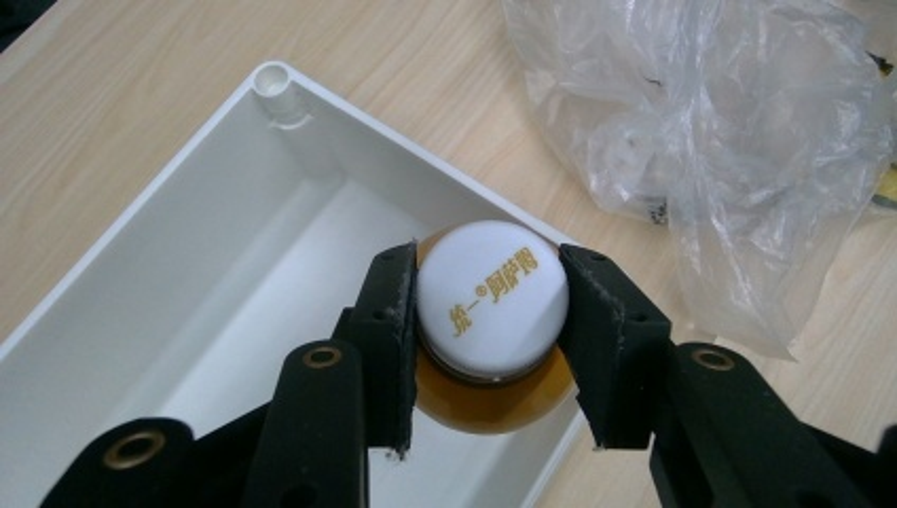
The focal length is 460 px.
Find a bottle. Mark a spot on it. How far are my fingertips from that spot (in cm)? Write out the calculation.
Where the fingertips would meet: at (487, 284), depth ≈ 11.4 cm
Bottle: at (481, 335), depth ≈ 8.7 cm
Forward = object depth - fingertip depth = 8.7 - 11.4 = -2.7 cm
Right of the fingertips ≈ -0.3 cm
Down from the fingertips ≈ 0.8 cm
Straight-line distance = √(forward² + right² + down²) = √((-2.7)² + (-0.3)² + 0.8²) = 2.8 cm
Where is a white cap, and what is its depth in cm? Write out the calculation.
Pixel: (493, 297)
Opposite edges: (492, 221), (492, 379)
Apparent size = 379 - 221 = 158 px
Actual size ≈ 3.1 cm
Distance from the camera = focal length · actual size / apparent size = 460 · 3.1 / 158 = 9.0 cm
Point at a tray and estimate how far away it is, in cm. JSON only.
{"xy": [216, 280], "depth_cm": 25.7}
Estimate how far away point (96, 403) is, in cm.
23.1
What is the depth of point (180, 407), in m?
0.247
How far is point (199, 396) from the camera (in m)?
0.248
